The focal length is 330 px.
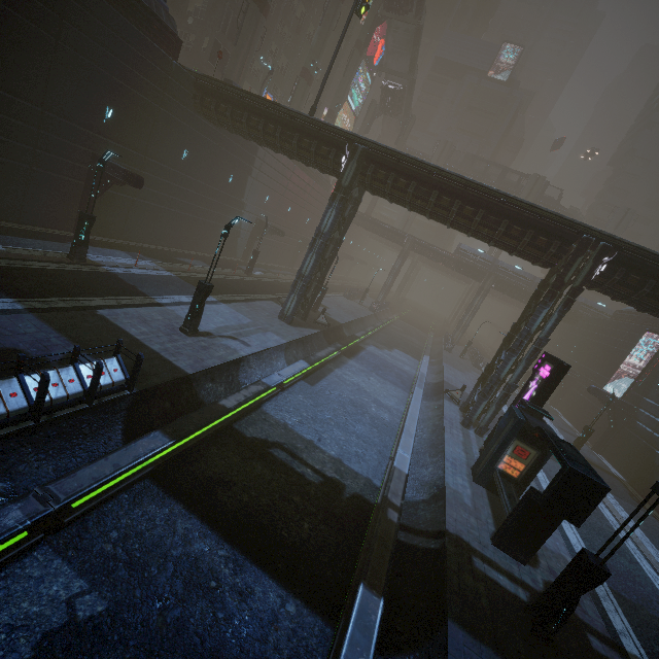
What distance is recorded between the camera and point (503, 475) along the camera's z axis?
13.7 metres

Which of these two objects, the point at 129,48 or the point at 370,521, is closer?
the point at 370,521

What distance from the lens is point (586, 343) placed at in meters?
40.9

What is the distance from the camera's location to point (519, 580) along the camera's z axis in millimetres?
9781

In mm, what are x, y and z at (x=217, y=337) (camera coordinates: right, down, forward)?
(-5367, 371, 15828)

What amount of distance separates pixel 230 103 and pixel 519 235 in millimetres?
19798

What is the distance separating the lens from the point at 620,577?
12344 millimetres

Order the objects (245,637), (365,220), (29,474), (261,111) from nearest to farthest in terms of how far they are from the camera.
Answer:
1. (245,637)
2. (29,474)
3. (261,111)
4. (365,220)

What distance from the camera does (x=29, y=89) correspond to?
51.2ft

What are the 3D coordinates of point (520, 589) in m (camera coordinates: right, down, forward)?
(5.48, 7.46, 9.45)

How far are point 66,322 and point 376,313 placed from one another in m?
38.1

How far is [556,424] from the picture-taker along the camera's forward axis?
31516mm

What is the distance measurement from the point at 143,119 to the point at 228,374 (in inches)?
714

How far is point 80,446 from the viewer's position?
8.23 meters

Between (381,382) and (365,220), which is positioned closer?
(381,382)

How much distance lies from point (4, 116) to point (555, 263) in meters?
27.7

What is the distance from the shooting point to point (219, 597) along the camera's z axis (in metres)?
6.93

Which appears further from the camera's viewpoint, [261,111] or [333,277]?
[333,277]

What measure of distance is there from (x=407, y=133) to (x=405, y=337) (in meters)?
36.3

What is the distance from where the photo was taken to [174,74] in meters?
20.9

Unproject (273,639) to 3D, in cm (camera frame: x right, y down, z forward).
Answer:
(-113, 628, 666)

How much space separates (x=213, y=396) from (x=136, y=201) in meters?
17.6

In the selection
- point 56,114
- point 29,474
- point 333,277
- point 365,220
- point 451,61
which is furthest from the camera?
point 451,61
